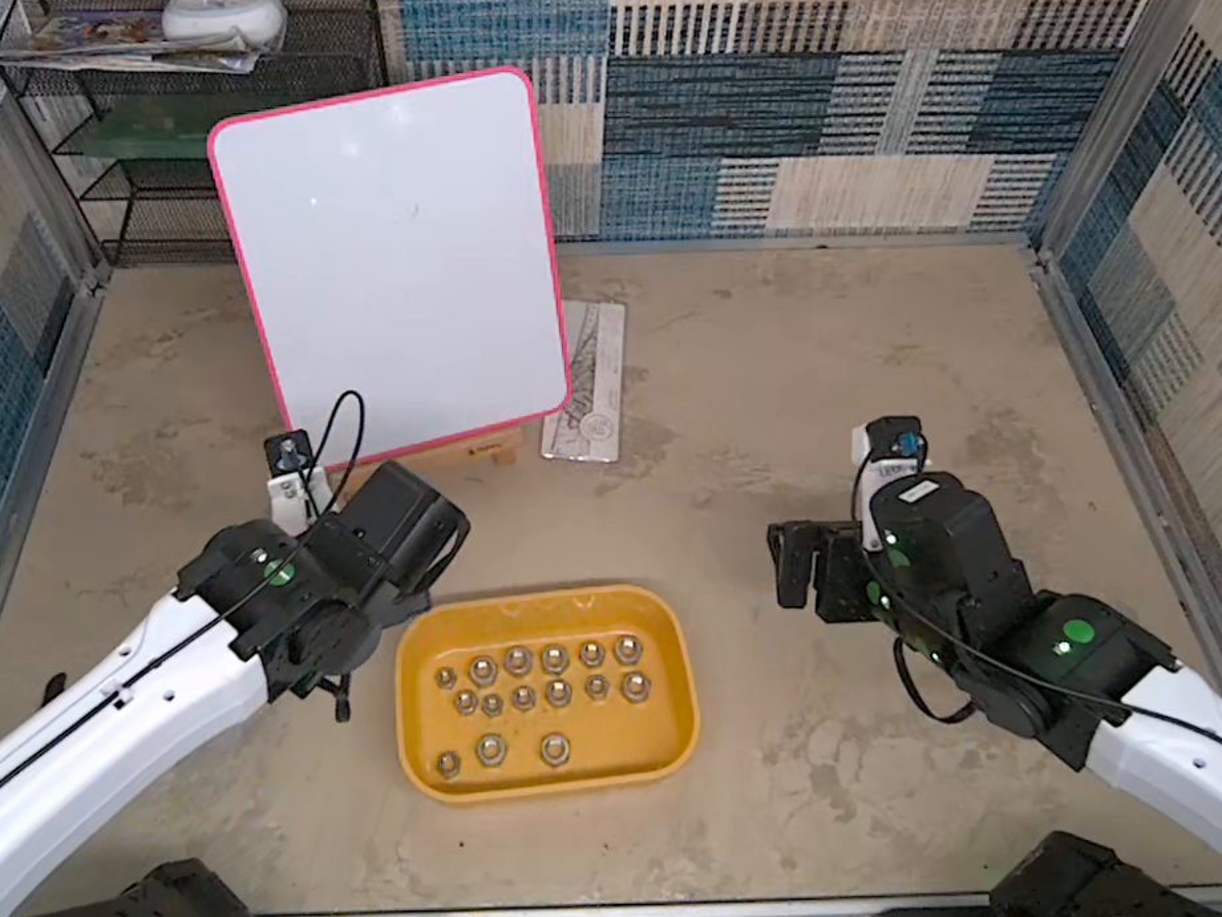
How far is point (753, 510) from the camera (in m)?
1.002
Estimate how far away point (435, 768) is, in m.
0.837
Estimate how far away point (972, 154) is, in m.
1.177
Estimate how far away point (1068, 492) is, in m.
1.021
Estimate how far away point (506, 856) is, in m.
0.811
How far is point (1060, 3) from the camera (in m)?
1.025
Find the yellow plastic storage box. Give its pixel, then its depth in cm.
(557, 690), 87.8 cm
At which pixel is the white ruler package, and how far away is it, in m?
(586, 427), 1.056 m
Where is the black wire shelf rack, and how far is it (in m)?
(126, 73), 0.816 m
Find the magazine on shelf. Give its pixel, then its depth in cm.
(72, 43), 92.5 cm
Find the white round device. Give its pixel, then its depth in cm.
(241, 13), 90.1 cm
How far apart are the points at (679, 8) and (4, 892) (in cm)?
90.9
